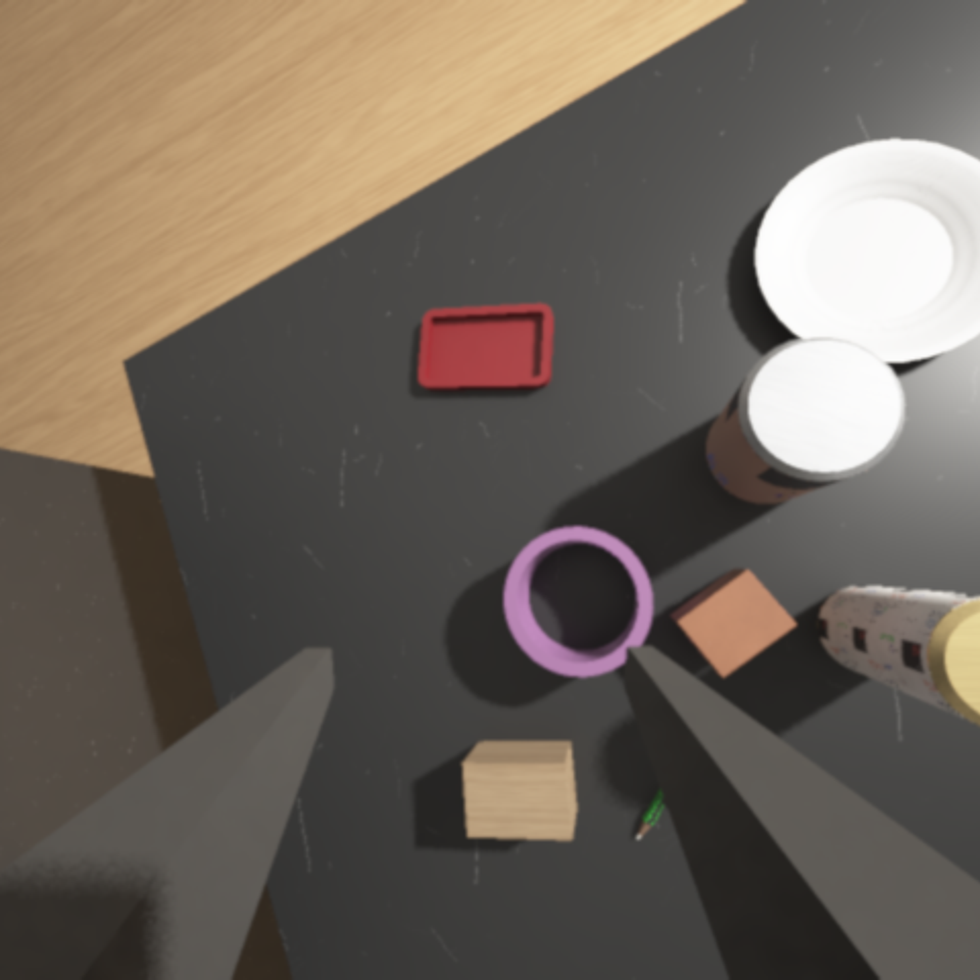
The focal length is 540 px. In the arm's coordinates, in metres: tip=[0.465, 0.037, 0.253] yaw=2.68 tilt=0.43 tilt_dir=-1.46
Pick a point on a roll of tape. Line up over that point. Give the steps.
Roll of tape: pixel (572, 656)
Going straight down, the gripper lands at: (572, 596)
Offset right in the picture ≈ 0.002 m
Offset up in the picture ≈ -0.037 m
Picture right, in the arm's axes = (cos(yaw), sin(yaw)) = (cos(2.68), sin(2.68)) = (-0.895, 0.445)
Picture up, in the arm's axes = (-sin(yaw), cos(yaw)) = (-0.445, -0.895)
Move = offset right × picture right + offset up × picture up = 0.002 × (-0.895, 0.445) + (-0.037) × (-0.445, -0.895) = (0.015, 0.034) m
Target = tip + move = (0.465, 0.037) + (0.015, 0.034) = (0.480, 0.071) m
Length of the move = √(0.015² + 0.034²) = 0.037 m
Lined up before the move (within 0.02 m)? 0.037 ≥ 0.02, so no
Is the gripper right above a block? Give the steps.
Block: pixel (731, 621)
Going straight down, the gripper lands at: (572, 596)
Offset right in the picture ≈ 0.097 m
Offset up in the picture ≈ -0.011 m
Picture right, in the arm's axes = (cos(yaw), sin(yaw)) = (cos(2.68), sin(2.68)) = (-0.895, 0.445)
Picture up, in the arm's axes = (-sin(yaw), cos(yaw)) = (-0.445, -0.895)
Move = offset right × picture right + offset up × picture up = 0.097 × (-0.895, 0.445) + (-0.011) × (-0.445, -0.895) = (-0.082, 0.053) m
Target = tip + move = (0.465, 0.037) + (-0.082, 0.053) = (0.383, 0.090) m
Length of the move = √((-0.082)² + 0.053²) = 0.098 m
Lined up (within 0.02 m)? 0.098 ≥ 0.02, so no
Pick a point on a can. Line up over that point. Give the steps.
Can: pixel (805, 421)
Going straight down, the gripper lands at: (572, 596)
Offset right in the picture ≈ 0.124 m
Offset up in the picture ≈ 0.092 m
Picture right, in the arm's axes = (cos(yaw), sin(yaw)) = (cos(2.68), sin(2.68)) = (-0.895, 0.445)
Picture up, in the arm's axes = (-sin(yaw), cos(yaw)) = (-0.445, -0.895)
Move = offset right × picture right + offset up × picture up = 0.124 × (-0.895, 0.445) + 0.092 × (-0.445, -0.895) = (-0.152, -0.027) m
Target = tip + move = (0.465, 0.037) + (-0.152, -0.027) = (0.313, 0.010) m
Length of the move = √((-0.152)² + (-0.027)²) = 0.154 m
Lined up before the move (within 0.02 m)? 0.154 ≥ 0.02, so no
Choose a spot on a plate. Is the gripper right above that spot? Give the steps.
Plate: pixel (893, 248)
Going straight down, the gripper lands at: (572, 596)
Offset right in the picture ≈ 0.221 m
Offset up in the picture ≈ 0.235 m
Picture right, in the arm's axes = (cos(yaw), sin(yaw)) = (cos(2.68), sin(2.68)) = (-0.895, 0.445)
Picture up, in the arm's axes = (-sin(yaw), cos(yaw)) = (-0.445, -0.895)
Move = offset right × picture right + offset up × picture up = 0.221 × (-0.895, 0.445) + 0.235 × (-0.445, -0.895) = (-0.302, -0.112) m
Target = tip + move = (0.465, 0.037) + (-0.302, -0.112) = (0.163, -0.075) m
Length of the move = √((-0.302)² + (-0.112)²) = 0.322 m
Lined up (within 0.02 m)? 0.322 ≥ 0.02, so no
